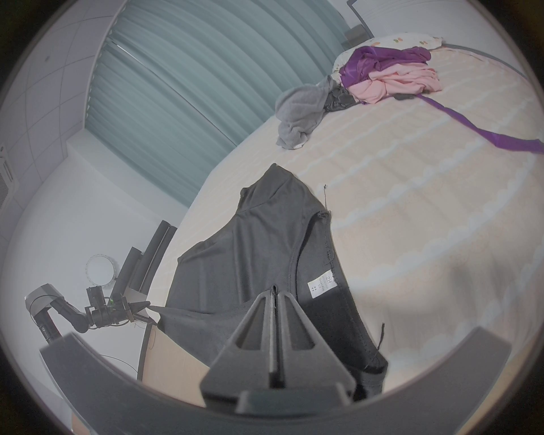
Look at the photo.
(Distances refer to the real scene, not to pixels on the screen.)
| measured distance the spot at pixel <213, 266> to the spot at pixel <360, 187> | 33.2 centimeters. |
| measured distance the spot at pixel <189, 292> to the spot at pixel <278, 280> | 30.3 centimeters. |
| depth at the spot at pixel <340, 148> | 25.0 centimeters. |
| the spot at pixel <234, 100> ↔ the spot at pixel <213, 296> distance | 166.9 centimeters. |
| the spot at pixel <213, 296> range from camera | 25.9 centimeters. |
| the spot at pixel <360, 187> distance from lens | 17.8 centimeters. |
